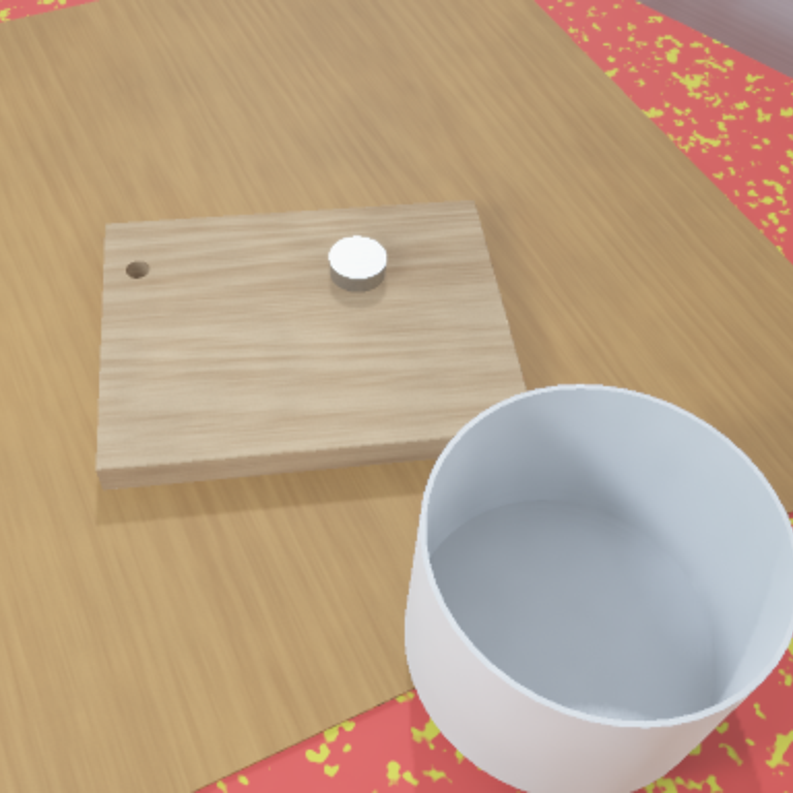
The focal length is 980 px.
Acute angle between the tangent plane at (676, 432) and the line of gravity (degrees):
0 degrees
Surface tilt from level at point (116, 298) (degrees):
0 degrees
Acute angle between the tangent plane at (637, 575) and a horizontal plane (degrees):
0 degrees
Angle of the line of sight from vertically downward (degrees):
36 degrees
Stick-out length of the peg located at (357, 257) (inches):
0.3 in
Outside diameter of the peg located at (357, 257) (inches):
0.9 in
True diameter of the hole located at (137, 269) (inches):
0.4 in
